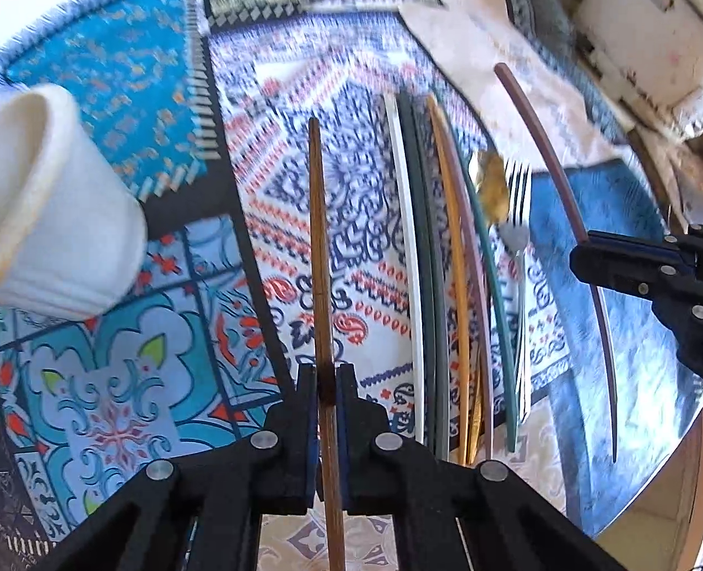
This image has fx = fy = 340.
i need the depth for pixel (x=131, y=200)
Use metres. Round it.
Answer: It's 0.15 m away.
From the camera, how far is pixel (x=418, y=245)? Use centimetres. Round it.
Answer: 18 cm from the camera.
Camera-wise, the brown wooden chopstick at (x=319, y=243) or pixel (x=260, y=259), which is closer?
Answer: Looks like the brown wooden chopstick at (x=319, y=243).
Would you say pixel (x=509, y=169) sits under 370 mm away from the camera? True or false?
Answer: True
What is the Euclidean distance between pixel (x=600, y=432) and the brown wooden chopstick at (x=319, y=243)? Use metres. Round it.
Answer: My estimate is 0.23 m.
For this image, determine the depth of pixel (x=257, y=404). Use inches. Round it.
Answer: Roughly 6 in from the viewpoint.
